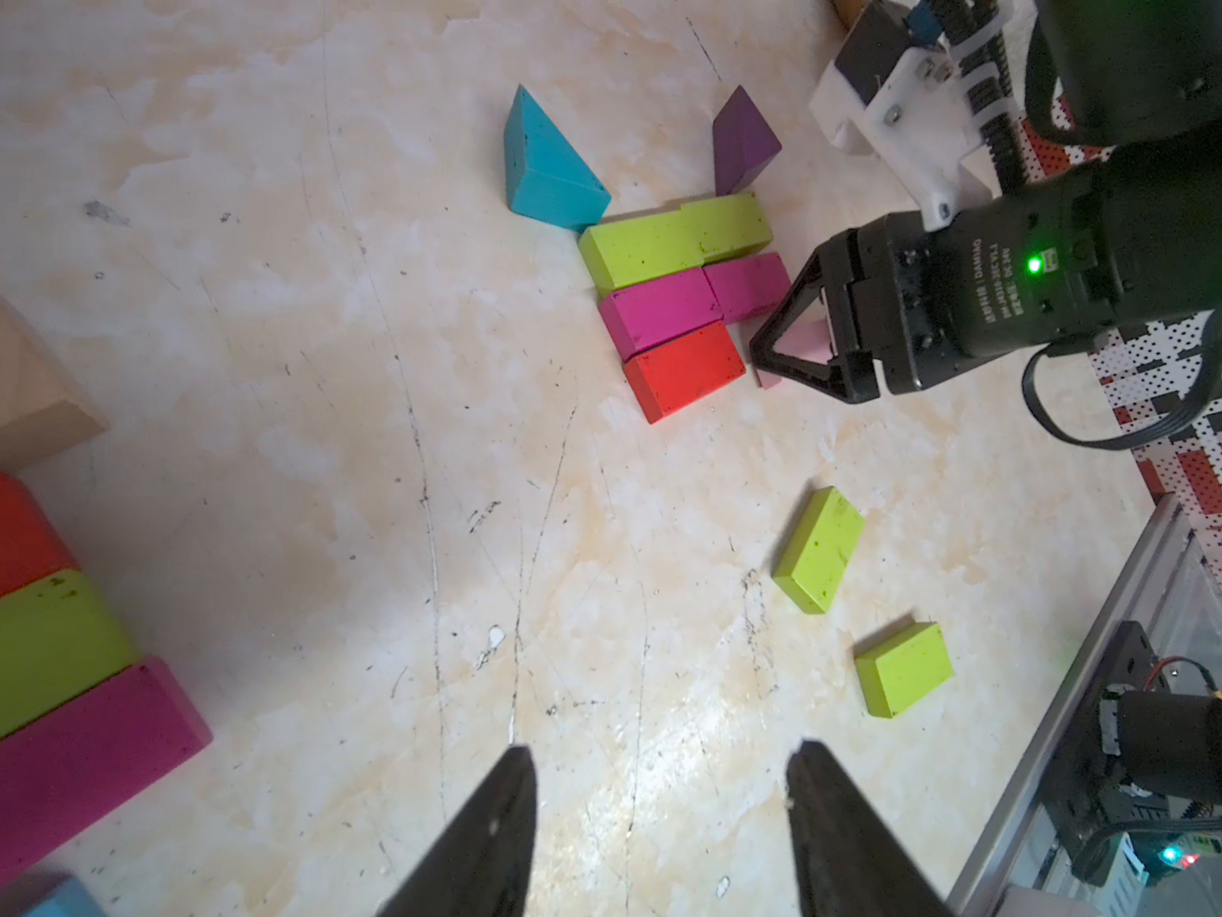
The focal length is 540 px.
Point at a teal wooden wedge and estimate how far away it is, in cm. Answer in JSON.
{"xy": [551, 164], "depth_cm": 23.1}
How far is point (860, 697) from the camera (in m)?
0.292
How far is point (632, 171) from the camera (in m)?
0.292
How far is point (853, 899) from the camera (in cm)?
6.7
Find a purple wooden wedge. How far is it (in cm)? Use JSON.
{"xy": [744, 141], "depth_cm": 30.4}
